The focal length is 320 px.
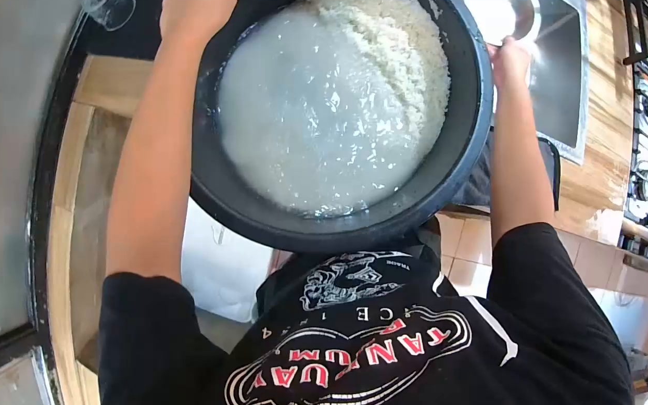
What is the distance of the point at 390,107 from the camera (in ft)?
1.395

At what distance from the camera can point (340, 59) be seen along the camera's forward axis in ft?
1.392

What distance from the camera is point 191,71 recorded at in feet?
0.894

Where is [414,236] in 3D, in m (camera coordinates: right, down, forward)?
(0.188, 0.071, 0.652)

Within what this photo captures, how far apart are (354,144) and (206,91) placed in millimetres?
221

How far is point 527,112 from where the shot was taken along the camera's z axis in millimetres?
383

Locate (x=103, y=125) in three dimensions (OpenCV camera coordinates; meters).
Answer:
(-0.450, -0.152, 0.525)

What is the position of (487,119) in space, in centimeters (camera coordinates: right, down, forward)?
(17.2, -8.8, 30.0)

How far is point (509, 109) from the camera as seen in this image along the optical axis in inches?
15.57

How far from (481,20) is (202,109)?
661mm

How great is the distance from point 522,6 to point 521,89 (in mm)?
210

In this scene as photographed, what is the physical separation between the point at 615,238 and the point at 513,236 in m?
0.420

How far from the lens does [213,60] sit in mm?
408

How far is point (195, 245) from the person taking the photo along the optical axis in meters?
1.032

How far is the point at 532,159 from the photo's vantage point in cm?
36.6

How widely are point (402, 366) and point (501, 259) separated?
8.15 inches

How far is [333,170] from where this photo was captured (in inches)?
16.84

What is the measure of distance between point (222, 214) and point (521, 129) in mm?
401
